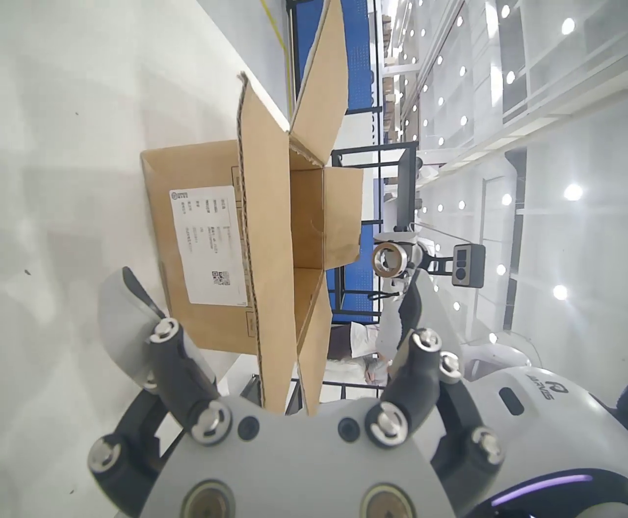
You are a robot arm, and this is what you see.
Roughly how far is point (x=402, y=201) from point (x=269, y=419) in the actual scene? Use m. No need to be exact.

1.22 meters

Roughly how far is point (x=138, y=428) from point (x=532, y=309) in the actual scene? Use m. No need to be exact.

6.20 meters

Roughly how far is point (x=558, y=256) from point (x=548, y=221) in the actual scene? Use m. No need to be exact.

0.63 meters

